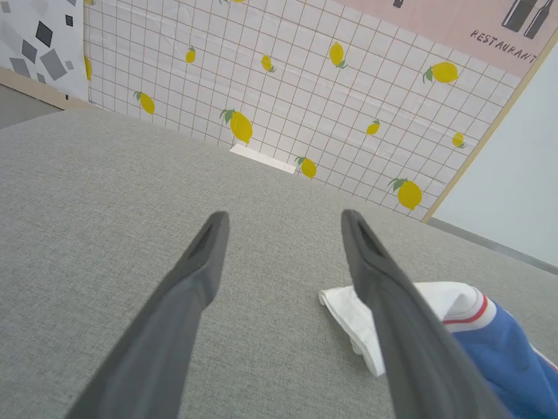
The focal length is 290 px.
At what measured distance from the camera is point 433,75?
2.394 feet

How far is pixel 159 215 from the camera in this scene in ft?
0.87

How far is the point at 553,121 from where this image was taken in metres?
0.88

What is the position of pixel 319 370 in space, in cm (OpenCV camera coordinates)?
(2.7, 10.9, 19.5)

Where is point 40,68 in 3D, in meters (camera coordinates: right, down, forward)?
(-0.851, -0.504, 0.950)

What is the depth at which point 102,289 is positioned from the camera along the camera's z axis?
0.635 ft

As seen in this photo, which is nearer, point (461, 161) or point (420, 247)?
point (420, 247)

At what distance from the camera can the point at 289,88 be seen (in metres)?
0.82

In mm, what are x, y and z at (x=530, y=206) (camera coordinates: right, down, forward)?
(943, -9, 1043)

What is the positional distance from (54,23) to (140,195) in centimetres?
101.3

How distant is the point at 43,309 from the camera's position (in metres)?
0.17

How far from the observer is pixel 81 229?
226mm

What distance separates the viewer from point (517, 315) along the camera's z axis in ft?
1.01

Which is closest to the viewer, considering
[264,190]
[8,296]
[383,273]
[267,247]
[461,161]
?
[383,273]

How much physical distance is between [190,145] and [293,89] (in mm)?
520

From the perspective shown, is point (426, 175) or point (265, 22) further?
point (426, 175)

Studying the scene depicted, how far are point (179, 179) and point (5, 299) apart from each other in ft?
0.60

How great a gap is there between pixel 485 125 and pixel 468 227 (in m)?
0.52

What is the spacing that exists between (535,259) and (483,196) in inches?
15.06

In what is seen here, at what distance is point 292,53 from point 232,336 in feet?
2.56

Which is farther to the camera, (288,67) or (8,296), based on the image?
(288,67)

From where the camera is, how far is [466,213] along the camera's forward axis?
1.11 m

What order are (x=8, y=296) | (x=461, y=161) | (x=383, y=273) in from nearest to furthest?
1. (x=383, y=273)
2. (x=8, y=296)
3. (x=461, y=161)
